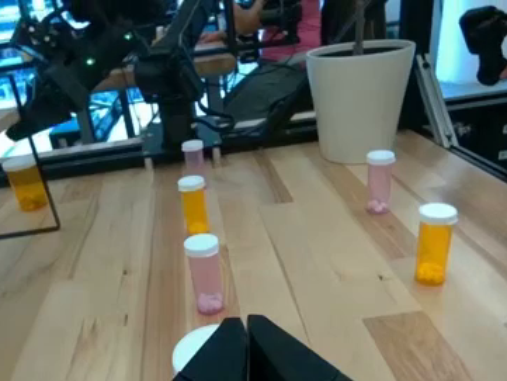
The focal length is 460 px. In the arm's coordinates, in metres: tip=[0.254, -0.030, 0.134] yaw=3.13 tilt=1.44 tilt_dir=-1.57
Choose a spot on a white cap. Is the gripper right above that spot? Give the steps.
White cap: at (437, 212)
Where the gripper would land: below the image
Error right in the image ≈ 0.159 m
Error up in the image ≈ 0.226 m
Image right, in the arm's axes = (cos(yaw), sin(yaw)) = (cos(3.13), sin(3.13)) = (-1.000, 0.012)
Image up, in the arm's axes = (-sin(yaw), cos(yaw)) = (-0.012, -1.000)
Move = error right × image right + error up × image up = 0.159 × (-1.000, 0.012) + 0.226 × (-0.012, -1.000) = (-0.162, -0.224) m
Target = tip + move = (0.254, -0.030) + (-0.162, -0.224) = (0.092, -0.254) m
Distance to move = √((-0.162)² + (-0.224)²) = 0.276 m
Lined up (within 0.02 m)? 0.276 ≥ 0.02, so no
